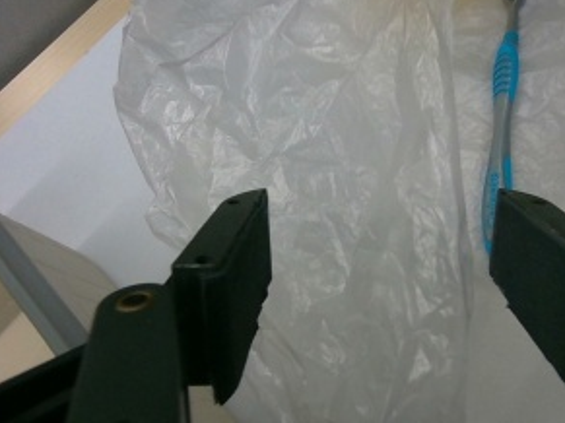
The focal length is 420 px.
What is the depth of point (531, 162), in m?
0.203
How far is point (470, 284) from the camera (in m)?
0.184
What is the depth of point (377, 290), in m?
0.192
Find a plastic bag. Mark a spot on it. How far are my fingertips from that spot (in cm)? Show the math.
Where the fingertips would meet: pixel (385, 214), depth ≈ 11.2 cm
Plastic bag: pixel (286, 92), depth ≈ 25.4 cm
Ahead = object depth − fingertip depth = 25.4 − 11.2 = 14.2 cm
Right of the fingertips ≈ -4.6 cm
Down from the fingertips ≈ -6.6 cm
Total distance = √(ahead² + right² + down²) = √(14.2² + (-4.6)² + (-6.6)²) = 16.3 cm
